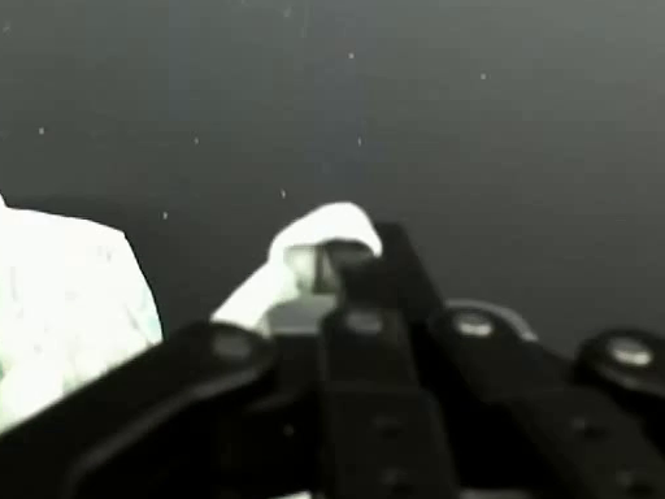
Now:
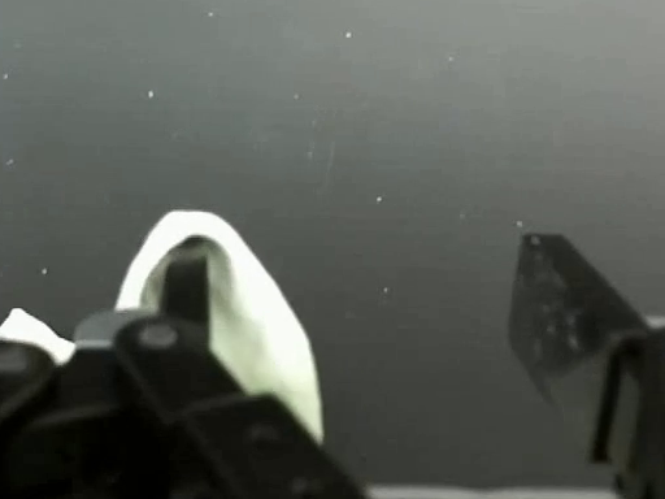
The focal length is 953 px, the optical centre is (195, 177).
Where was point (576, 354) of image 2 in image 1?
on the gripper
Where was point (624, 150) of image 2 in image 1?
[579, 6]
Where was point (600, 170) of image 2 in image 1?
[557, 26]
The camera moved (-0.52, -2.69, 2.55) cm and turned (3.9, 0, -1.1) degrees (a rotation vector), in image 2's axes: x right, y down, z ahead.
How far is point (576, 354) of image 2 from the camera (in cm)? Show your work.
Same point in image 1: it moves with the camera, so can't triangulate
Depth ~ 14.2 cm
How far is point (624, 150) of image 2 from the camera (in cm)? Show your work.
Same point in image 1: (579, 6)
Lens distortion: small
With the camera's turn undone = (579, 6) rotated by (-3.9, 0, 1.1) degrees = (578, 80)
Shift in y = 80 - 150 = -70 px
Pixels from centre = 80 - 177 = -97 px
Depth = (focal length * move down - pixels from centre * move ahead) / shift = (953 * (-2.69) - (-97) * 2.55) / (-70) = (-2563.57 - (-247.35)) / (-70) = -2316.22 / (-70) = 33.1 cm
